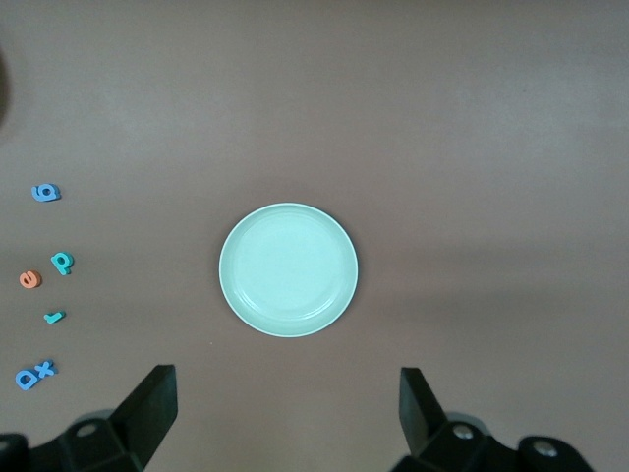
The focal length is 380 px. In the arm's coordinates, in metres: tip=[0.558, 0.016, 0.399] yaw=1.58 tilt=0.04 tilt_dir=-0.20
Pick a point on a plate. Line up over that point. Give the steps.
Plate: at (289, 263)
Going straight down, the gripper lands at: (308, 237)
Gap right in the picture: about -0.029 m
Gap up in the picture: about -0.038 m
Picture right, in the arm's axes = (cos(yaw), sin(yaw)) = (cos(1.58), sin(1.58)) = (-0.009, 1.000)
Picture up, in the arm's axes = (-sin(yaw), cos(yaw)) = (-1.000, -0.009)
Move = gap right * picture right + gap up * picture up = -0.029 * (-0.009, 1.000) + (-0.038) * (-1.000, -0.009) = (0.038, -0.029) m
Goal = tip + move = (0.558, 0.016) + (0.038, -0.029) = (0.596, -0.013) m
Length of the move = sqrt(0.038^2 + (-0.029)^2) = 0.048 m
Lined up before the move (within 0.02 m)? 0.048 >= 0.02, so no
